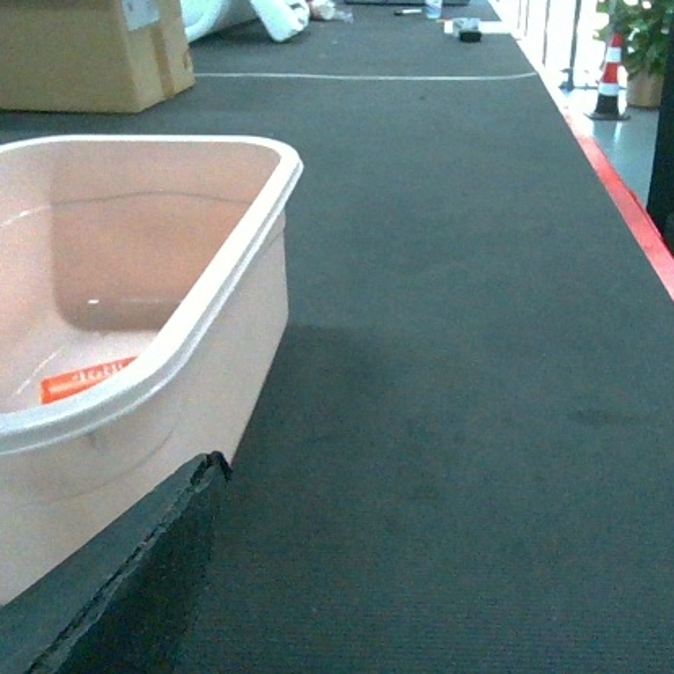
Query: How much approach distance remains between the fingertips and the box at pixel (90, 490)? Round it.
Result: About 11 cm.
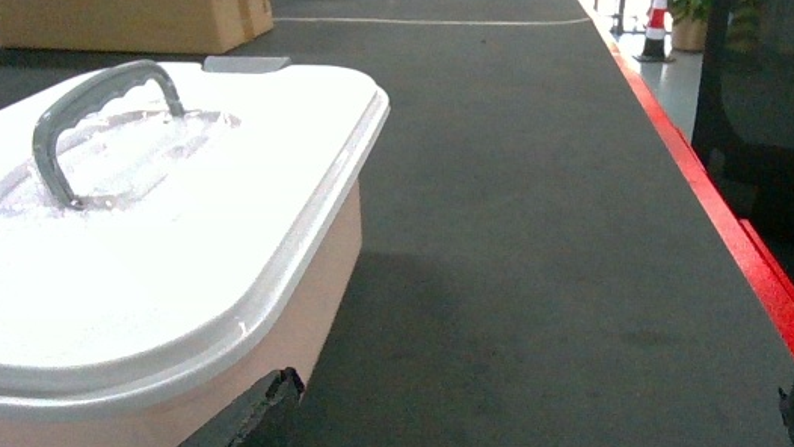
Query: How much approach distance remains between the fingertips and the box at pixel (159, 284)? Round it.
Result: About 13 cm.
